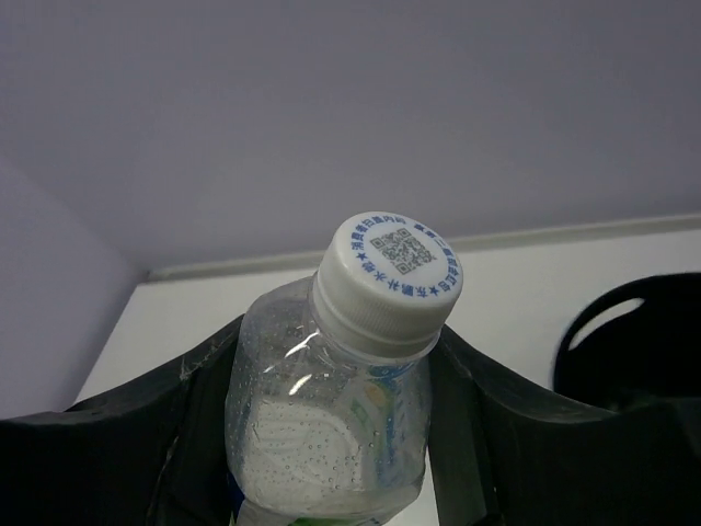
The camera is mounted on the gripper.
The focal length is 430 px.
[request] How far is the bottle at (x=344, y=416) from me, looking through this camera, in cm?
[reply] Maybe 10.2 cm.
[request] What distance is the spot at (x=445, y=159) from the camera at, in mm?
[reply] Its depth is about 596 mm.
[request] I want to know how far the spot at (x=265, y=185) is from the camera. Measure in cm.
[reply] It's about 67.5 cm away.
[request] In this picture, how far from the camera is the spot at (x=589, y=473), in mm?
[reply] 44 mm or so.
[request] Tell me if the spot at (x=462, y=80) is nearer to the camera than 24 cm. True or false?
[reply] false
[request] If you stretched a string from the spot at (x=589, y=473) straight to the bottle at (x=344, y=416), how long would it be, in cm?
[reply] Somewhere around 6.5 cm.
